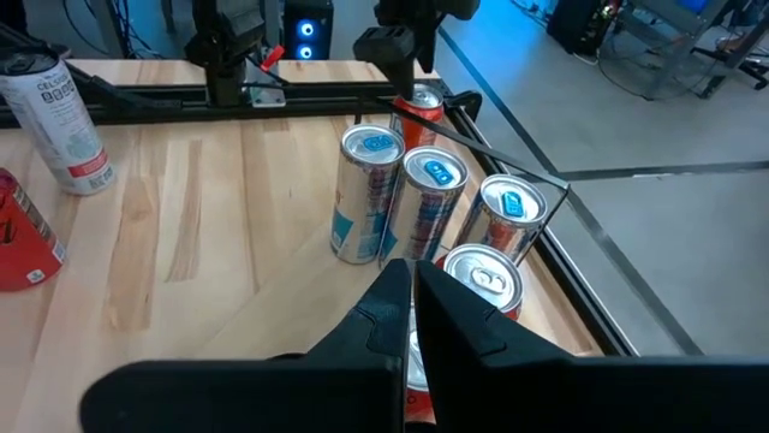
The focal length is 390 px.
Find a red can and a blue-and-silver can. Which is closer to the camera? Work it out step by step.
Red can: pixel (33, 251), depth ≈ 35.1 cm
Blue-and-silver can: pixel (373, 143), depth ≈ 31.8 cm
Compare the depths: 31.8 < 35.1
Closer to the camera: blue-and-silver can
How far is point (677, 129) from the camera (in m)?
2.624
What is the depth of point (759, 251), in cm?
189.4
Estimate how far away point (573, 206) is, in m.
1.939
